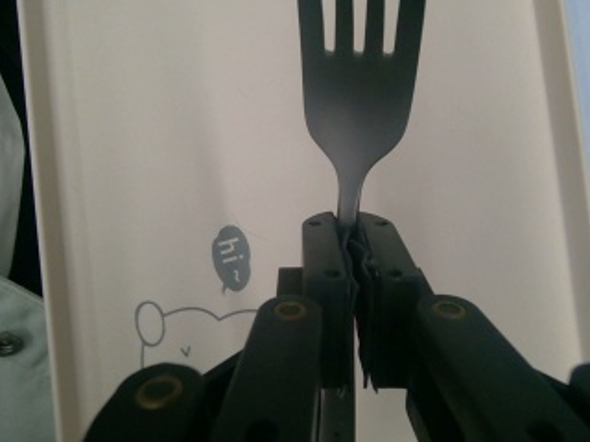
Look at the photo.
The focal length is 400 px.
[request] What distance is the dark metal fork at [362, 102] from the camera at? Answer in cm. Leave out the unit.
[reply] 10.0
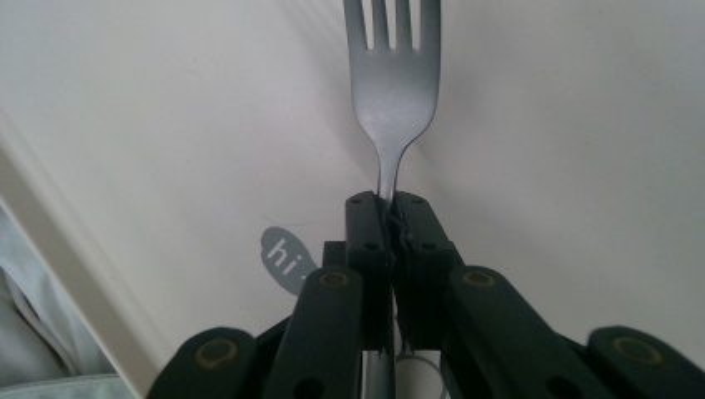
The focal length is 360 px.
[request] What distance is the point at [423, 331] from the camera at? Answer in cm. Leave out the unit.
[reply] 7.8
